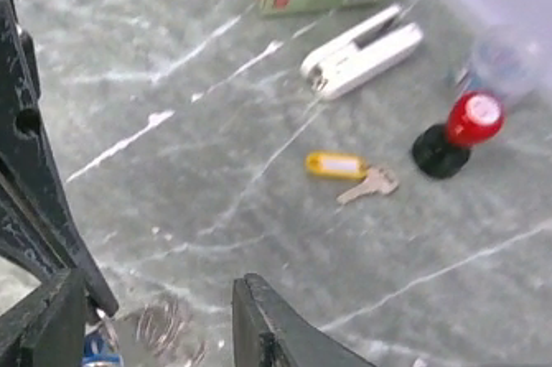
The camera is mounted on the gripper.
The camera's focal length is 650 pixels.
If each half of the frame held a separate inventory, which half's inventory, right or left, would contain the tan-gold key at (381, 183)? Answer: right
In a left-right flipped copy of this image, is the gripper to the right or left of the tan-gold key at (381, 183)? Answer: right
